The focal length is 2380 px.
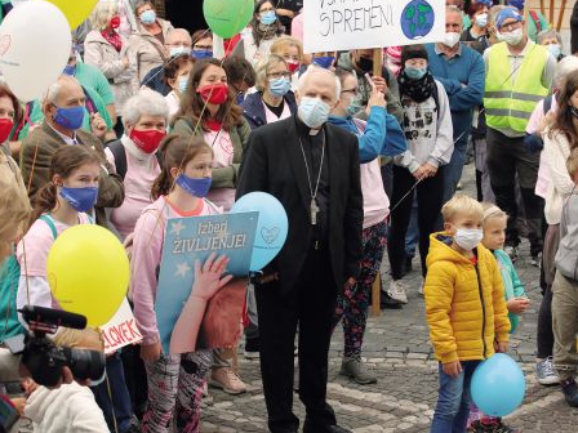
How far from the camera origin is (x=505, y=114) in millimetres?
19470

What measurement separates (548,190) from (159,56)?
7440mm

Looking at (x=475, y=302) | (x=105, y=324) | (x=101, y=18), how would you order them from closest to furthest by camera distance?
(x=105, y=324), (x=475, y=302), (x=101, y=18)

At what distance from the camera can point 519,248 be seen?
67.1ft

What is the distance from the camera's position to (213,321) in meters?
11.0

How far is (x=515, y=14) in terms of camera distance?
784 inches

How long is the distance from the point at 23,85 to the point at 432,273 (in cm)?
253

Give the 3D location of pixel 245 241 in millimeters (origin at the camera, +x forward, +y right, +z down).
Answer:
(11096, -202, 117)

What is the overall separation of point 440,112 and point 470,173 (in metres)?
8.81

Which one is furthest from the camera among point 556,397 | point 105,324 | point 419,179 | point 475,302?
point 419,179

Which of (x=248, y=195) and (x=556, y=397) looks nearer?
(x=248, y=195)

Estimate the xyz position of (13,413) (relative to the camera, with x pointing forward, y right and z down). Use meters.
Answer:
(6.72, -0.78, 0.56)

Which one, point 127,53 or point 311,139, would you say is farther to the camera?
point 127,53

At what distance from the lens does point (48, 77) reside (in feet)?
32.9

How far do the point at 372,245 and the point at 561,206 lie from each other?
129 centimetres

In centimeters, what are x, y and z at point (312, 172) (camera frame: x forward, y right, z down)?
(1235, 12, -23)

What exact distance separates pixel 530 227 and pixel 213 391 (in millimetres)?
6118

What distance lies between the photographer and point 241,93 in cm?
1575

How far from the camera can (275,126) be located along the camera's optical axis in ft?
40.3

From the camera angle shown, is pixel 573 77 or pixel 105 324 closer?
pixel 105 324

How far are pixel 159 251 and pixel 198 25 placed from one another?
29.3 m

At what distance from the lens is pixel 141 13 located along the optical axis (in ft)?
79.8

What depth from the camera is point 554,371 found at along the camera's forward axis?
14.2 metres
